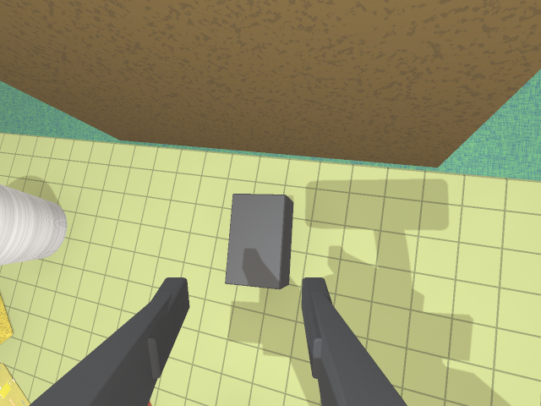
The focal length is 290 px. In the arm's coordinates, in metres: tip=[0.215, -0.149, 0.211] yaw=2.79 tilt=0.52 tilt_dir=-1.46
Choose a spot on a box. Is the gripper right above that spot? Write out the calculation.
Box: pixel (259, 241)
Where the gripper would land: (298, 272)
Gap right in the picture ≈ -0.022 m
Gap up in the picture ≈ 0.024 m
Picture right, in the arm's axes = (cos(yaw), sin(yaw)) = (cos(2.79), sin(2.79)) = (-0.939, 0.344)
Picture up, in the arm's axes = (-sin(yaw), cos(yaw)) = (-0.344, -0.939)
Move = gap right × picture right + gap up × picture up = -0.022 × (-0.939, 0.344) + 0.024 × (-0.344, -0.939) = (0.012, -0.030) m
Target = tip + move = (0.215, -0.149) + (0.012, -0.030) = (0.227, -0.179) m
Distance to move = √(0.012² + (-0.030)²) = 0.032 m
Lined up (within 0.02 m)? 0.032 ≥ 0.02, so no
